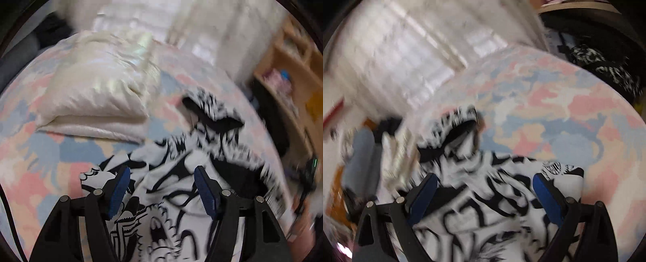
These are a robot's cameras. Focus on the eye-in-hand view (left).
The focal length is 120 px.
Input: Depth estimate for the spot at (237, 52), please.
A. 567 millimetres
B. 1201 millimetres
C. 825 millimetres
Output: C
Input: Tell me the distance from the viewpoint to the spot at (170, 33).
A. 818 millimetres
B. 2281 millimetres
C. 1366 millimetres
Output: A
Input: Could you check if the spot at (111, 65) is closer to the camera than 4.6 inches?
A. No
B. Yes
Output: A
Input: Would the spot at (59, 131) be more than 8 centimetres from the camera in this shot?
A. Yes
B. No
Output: A
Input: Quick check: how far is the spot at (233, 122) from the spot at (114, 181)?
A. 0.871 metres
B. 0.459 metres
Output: B
